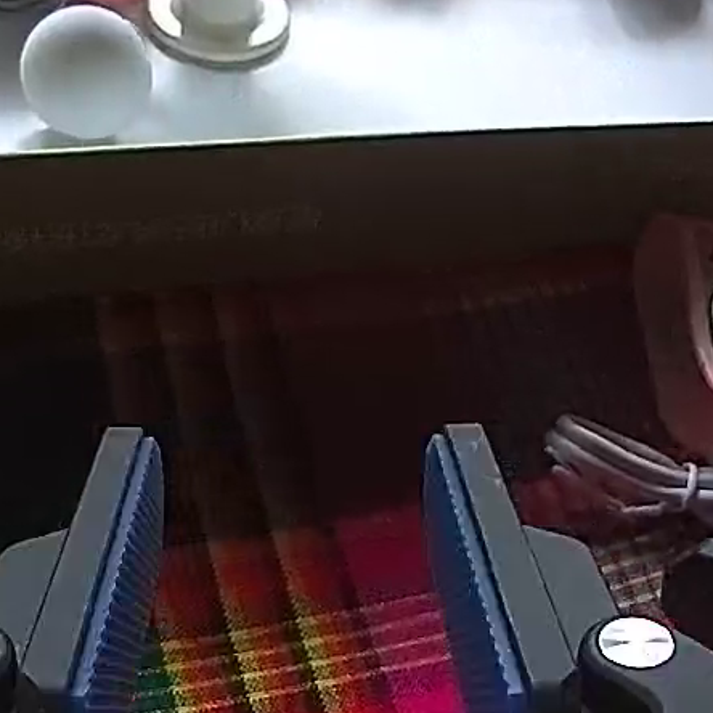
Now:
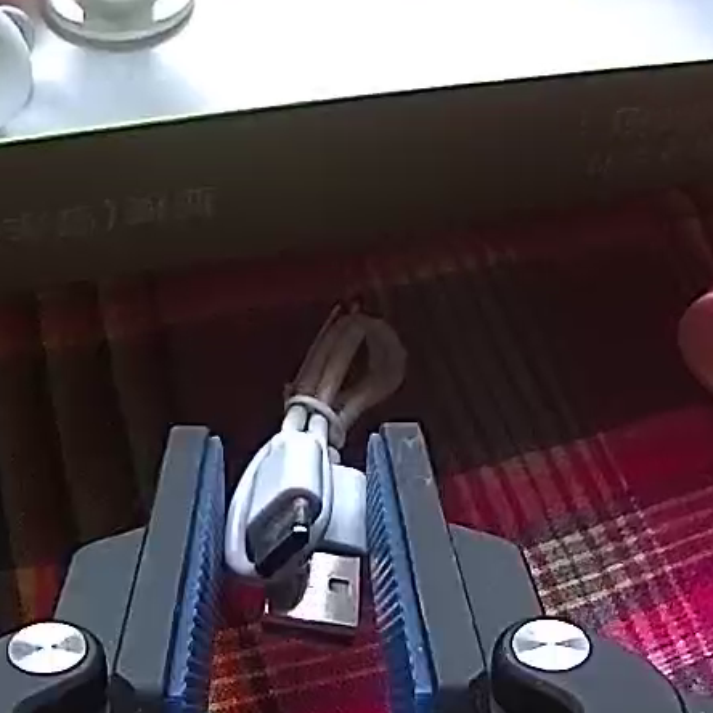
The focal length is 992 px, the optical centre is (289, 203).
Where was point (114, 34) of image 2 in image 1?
[219, 54]
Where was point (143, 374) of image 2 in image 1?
[255, 376]
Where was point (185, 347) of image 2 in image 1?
[295, 351]
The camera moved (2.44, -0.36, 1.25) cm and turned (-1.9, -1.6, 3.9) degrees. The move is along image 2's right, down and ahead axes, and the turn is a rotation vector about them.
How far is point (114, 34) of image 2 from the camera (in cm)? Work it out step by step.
In image 1: (219, 54)
Lens distortion: small
Corrected for the turn = (219, 54) rotated by (1.9, 1.6, -3.9) degrees = (235, 25)
Parallax in x = 235 - 114 = 121 px
Pixels from centre = 235 - 289 = -54 px
Depth = (focal length * move right - pixels from centre * move ahead) / parallax = (992 * 2.44 - (-54) * 1.25) / 121 = (2420.48 - (-67.5)) / 121 = 2487.98 / 121 = 20.6 cm
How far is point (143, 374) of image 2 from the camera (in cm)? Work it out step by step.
In image 1: (255, 376)
Lens distortion: small
Corrected for the turn = (255, 376) rotated by (1.9, 1.6, -3.9) degrees = (293, 343)
Parallax in x = 293 - 143 = 150 px
Pixels from centre = 293 - 289 = 4 px
Depth = (focal length * move right - pixels from centre * move ahead) / parallax = (992 * 2.44 - 4 * 1.25) / 150 = (2420.48 - 5) / 150 = 2415.48 / 150 = 16.1 cm
